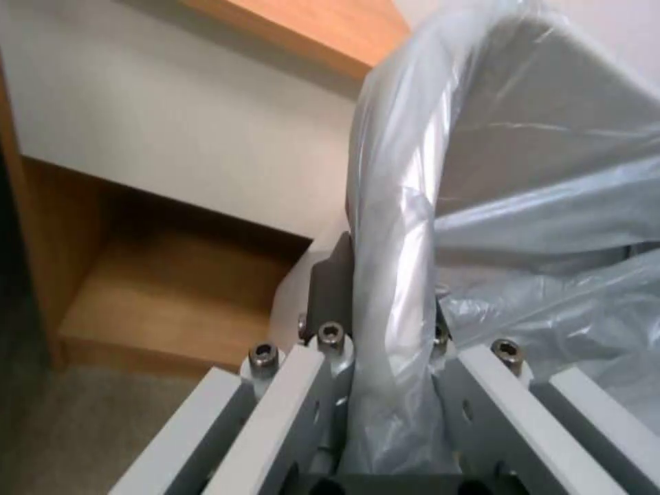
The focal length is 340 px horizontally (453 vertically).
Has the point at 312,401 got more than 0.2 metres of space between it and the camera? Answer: nope
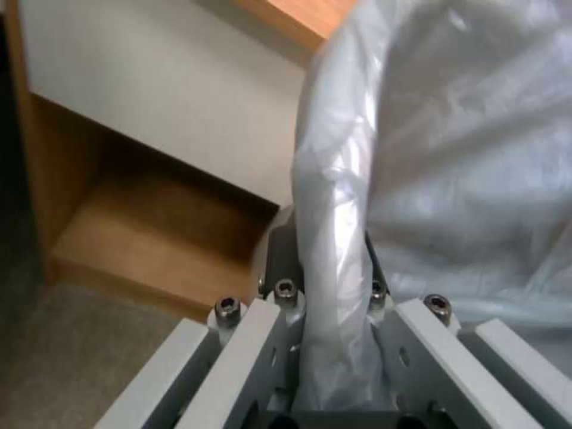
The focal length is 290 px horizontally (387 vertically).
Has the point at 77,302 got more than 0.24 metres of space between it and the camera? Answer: yep
